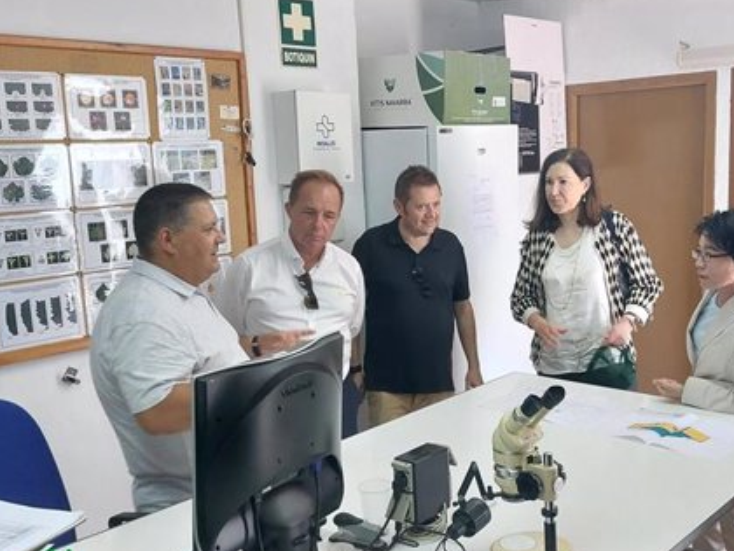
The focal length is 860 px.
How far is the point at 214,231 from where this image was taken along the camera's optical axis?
2199 mm

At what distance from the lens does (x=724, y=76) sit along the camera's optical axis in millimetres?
4091

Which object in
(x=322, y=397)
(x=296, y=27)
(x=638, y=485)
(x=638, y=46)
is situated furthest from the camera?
(x=638, y=46)

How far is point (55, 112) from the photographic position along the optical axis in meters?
2.99

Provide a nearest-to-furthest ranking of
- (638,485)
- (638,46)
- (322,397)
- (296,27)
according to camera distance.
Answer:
(322,397), (638,485), (296,27), (638,46)

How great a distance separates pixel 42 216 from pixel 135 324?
1.13m

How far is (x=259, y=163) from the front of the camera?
3609mm

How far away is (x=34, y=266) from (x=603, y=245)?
198 cm

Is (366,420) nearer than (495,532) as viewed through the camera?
No

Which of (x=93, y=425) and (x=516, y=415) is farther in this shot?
(x=93, y=425)

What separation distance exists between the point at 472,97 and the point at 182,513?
2.61 m

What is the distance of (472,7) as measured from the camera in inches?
191

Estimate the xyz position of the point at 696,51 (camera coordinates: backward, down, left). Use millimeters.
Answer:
(-4107, -1089, -1604)

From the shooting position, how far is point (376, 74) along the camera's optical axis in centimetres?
403

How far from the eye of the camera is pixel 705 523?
1.73 meters

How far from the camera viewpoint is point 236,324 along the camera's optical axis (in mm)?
3012

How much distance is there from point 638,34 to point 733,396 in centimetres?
258

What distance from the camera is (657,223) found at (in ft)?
14.7

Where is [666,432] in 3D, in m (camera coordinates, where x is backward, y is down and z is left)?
(-2.25, 0.42, -0.81)

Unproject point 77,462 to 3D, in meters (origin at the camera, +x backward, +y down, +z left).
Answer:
(-3.12, 0.67, 1.03)

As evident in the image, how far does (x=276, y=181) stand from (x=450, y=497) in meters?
2.17

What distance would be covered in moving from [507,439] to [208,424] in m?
0.59
